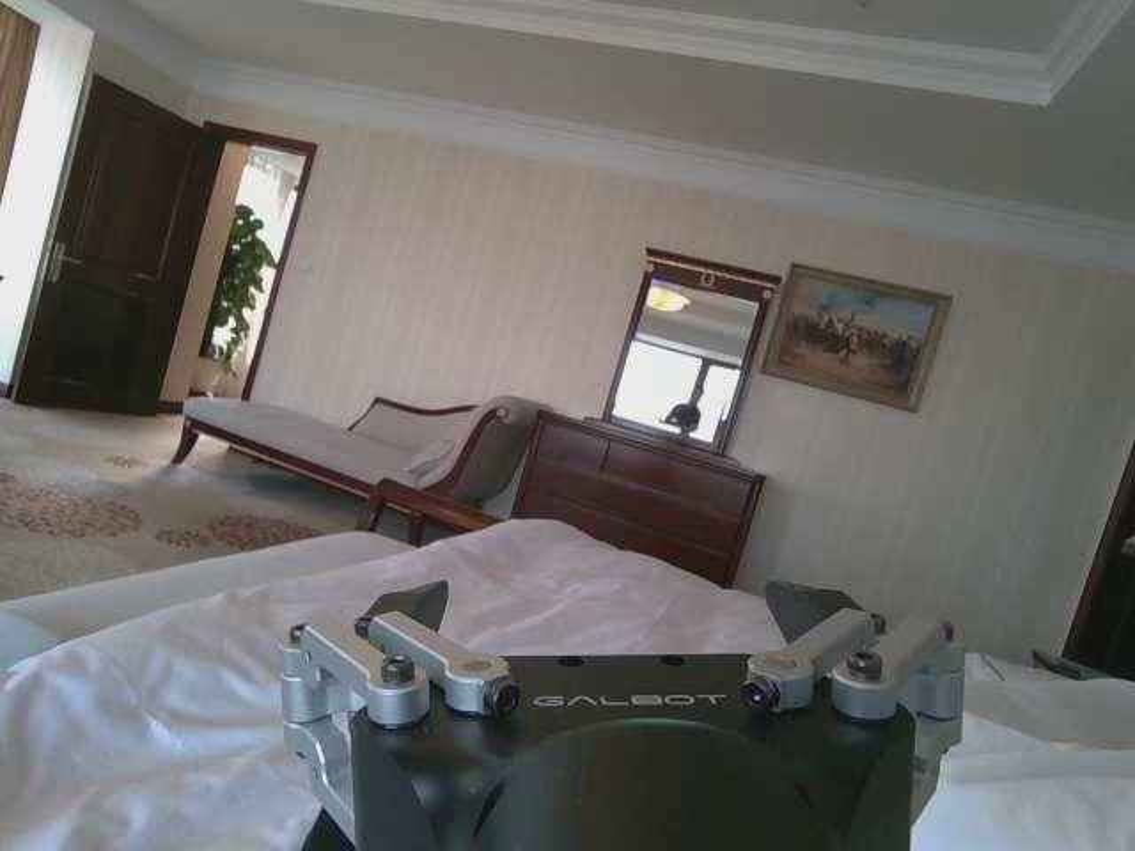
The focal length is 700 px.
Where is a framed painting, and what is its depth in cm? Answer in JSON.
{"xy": [855, 337], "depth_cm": 354.3}
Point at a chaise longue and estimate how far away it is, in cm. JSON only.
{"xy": [320, 442], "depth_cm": 366.3}
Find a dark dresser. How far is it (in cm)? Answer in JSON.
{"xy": [637, 504], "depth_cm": 335.2}
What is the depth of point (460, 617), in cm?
103.7
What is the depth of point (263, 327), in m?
4.474
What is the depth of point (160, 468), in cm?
357.8
